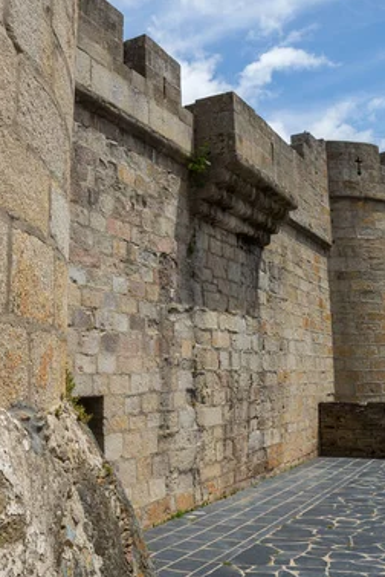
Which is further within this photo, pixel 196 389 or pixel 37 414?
pixel 196 389

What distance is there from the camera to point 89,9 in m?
5.10

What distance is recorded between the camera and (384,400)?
11.7m

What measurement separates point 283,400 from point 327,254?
382cm

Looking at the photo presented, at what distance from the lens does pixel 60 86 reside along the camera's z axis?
2074mm

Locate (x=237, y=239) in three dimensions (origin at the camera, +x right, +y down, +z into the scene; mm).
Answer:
(543, -593, 7654)

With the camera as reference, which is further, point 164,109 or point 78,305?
point 164,109

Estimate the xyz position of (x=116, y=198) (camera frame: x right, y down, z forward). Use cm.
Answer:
(-65, -77, 541)

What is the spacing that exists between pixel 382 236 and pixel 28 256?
11185mm

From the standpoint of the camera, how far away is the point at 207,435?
21.7ft

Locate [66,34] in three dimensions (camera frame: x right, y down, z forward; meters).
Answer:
(-0.44, -0.89, 2.19)

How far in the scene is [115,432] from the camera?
5.21 meters

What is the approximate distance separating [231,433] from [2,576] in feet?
19.8

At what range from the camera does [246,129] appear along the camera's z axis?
6.82 meters

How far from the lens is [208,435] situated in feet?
21.8

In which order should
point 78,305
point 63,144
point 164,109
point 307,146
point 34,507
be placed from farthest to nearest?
point 307,146, point 164,109, point 78,305, point 63,144, point 34,507

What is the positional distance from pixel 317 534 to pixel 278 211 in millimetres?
3857

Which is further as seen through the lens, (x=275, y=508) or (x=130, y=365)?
(x=275, y=508)

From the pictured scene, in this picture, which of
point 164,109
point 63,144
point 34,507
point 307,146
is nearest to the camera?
point 34,507

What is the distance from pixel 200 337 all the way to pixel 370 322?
239 inches

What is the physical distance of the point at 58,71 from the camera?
2.05m

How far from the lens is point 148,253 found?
229 inches

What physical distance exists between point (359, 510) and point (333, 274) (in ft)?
19.9
